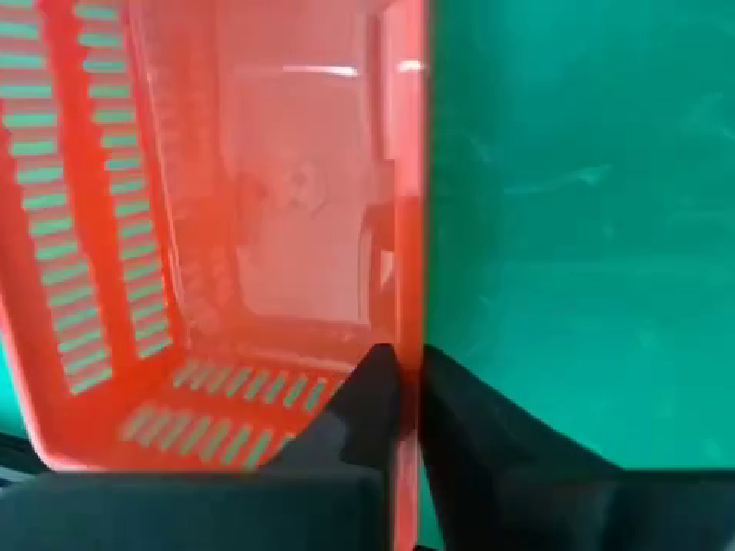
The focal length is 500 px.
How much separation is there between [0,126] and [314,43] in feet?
0.27

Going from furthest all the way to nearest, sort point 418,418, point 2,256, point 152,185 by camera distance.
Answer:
1. point 152,185
2. point 2,256
3. point 418,418

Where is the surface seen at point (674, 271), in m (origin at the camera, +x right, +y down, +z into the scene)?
(0.081, -0.001, 0.130)

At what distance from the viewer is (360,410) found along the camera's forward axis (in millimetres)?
71

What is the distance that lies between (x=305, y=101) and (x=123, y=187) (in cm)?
6.3

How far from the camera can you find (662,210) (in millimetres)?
127

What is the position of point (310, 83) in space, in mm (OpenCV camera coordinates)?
(-16, -55, 141)

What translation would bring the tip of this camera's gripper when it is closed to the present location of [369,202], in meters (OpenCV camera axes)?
(-0.008, -0.042, 0.039)

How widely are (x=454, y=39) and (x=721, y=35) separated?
2.38 inches

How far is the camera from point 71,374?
14.0 centimetres

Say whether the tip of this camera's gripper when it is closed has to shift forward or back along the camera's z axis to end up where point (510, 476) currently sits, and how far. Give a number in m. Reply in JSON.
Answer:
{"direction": "back", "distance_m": 0.058}

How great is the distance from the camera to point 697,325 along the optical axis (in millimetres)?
133

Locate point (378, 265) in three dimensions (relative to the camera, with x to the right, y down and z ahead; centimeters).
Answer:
(0.3, -0.3, 15.4)

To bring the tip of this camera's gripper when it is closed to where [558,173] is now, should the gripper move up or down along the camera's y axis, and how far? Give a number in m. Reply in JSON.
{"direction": "up", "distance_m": 0.047}

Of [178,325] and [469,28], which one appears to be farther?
[178,325]

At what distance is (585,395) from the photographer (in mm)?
148

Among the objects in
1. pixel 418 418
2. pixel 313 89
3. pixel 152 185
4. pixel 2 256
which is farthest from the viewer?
pixel 152 185

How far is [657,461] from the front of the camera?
0.15 meters

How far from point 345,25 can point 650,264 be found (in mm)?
103

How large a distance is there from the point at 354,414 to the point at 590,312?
0.10m

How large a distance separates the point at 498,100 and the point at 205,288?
0.369 ft

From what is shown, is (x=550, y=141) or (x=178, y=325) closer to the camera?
(x=550, y=141)

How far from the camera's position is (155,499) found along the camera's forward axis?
3.5 cm

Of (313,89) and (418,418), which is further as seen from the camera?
(313,89)

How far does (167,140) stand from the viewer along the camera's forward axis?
0.16 m

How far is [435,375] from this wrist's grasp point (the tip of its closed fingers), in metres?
0.03

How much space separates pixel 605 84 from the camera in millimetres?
122
